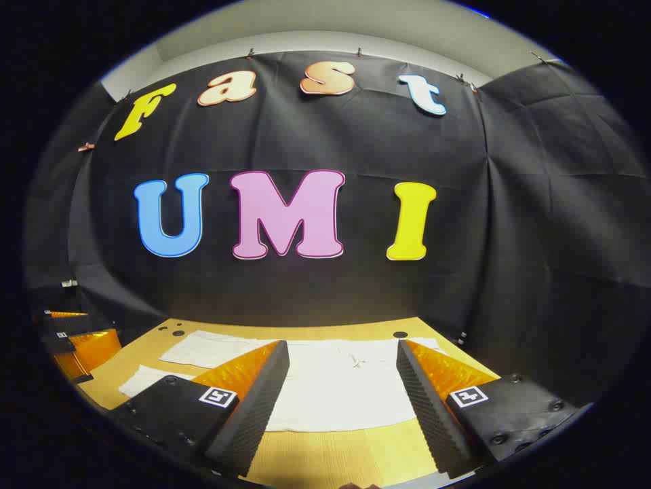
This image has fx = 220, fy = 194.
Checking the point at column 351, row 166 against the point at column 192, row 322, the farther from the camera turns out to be the point at column 192, row 322.
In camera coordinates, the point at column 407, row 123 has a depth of 610mm.
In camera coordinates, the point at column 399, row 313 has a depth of 775mm.
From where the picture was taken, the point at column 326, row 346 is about 598mm away.
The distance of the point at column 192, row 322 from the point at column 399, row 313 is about 856mm.
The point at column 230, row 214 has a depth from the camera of 631mm.
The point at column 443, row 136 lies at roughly 628mm from the camera.
